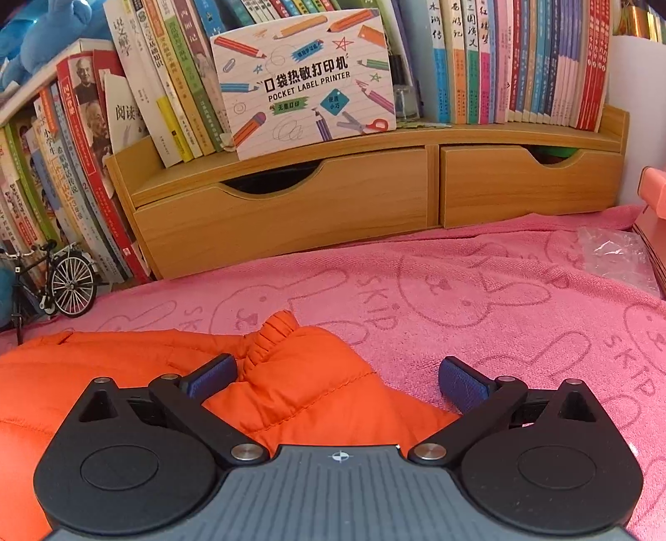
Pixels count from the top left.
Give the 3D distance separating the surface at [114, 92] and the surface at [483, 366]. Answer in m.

About 0.343m.

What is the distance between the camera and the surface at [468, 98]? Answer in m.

About 0.202m.

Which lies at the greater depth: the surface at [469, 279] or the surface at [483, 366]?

The surface at [469, 279].

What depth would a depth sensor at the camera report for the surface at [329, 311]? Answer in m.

About 0.196m.

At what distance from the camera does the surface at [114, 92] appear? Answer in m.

About 0.174m.

